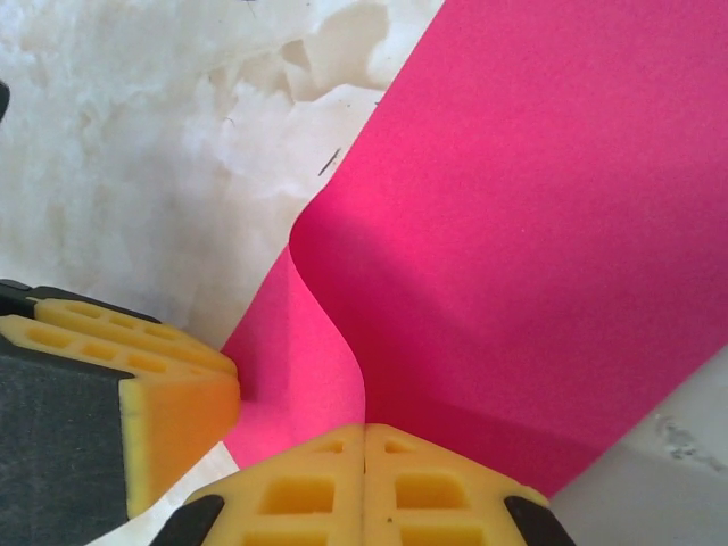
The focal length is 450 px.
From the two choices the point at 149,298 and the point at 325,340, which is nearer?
the point at 325,340

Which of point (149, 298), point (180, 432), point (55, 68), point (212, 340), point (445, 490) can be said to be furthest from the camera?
point (55, 68)

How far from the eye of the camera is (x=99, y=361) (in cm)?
10.6

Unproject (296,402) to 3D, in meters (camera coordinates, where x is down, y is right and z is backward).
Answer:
(0.037, -0.020, -0.132)

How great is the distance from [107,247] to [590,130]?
18.9 cm

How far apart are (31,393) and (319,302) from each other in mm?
69

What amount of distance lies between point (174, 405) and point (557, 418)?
0.286 feet

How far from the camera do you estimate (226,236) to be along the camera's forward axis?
152 millimetres

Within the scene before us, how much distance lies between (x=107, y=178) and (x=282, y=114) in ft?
0.339

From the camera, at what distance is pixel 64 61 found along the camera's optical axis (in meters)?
0.222

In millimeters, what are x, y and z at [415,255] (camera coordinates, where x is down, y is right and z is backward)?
(-6, 13, -113)

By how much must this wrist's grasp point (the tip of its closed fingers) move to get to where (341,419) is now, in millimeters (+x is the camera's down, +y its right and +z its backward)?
(3, -7, -28)

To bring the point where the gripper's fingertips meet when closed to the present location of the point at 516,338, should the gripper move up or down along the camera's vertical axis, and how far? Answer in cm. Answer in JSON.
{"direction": "up", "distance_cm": 2.2}

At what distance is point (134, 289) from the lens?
0.180 metres

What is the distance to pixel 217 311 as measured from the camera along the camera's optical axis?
0.500 feet

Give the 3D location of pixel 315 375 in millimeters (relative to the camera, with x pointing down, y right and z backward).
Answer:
(28, -14, -129)

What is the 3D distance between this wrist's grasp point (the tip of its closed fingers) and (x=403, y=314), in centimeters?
3.5

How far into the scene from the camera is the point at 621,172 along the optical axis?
0.089 metres

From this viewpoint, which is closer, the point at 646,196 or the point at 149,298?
the point at 646,196

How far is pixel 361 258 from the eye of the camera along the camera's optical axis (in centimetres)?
12.2

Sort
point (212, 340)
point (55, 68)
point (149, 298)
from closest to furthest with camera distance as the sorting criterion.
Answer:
point (212, 340) < point (149, 298) < point (55, 68)

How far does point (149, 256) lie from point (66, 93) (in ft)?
0.369

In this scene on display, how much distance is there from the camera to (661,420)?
3.33 inches

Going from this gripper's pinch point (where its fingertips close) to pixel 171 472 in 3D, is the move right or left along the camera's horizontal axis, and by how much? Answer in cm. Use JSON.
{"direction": "left", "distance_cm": 4.7}

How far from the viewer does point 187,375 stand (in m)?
0.117

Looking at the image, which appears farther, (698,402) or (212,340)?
(212,340)

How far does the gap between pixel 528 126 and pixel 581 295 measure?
39 mm
